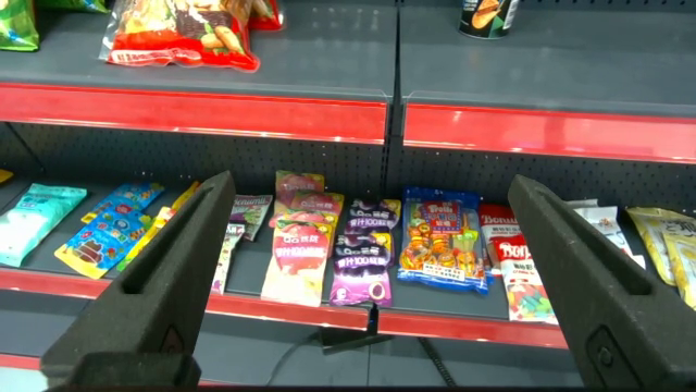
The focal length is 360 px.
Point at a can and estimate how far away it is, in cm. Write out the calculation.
Location: (486, 21)
Endpoints: (460, 19), (512, 19)
Size in the image = 512 − 460 = 52 px
True size ≈ 6.1 cm
Depth = focal length × true size / size in the image = 360 × 6.1 / 52 = 42.2 cm
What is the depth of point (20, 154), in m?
0.849
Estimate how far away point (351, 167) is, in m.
0.784
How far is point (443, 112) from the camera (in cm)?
33.6
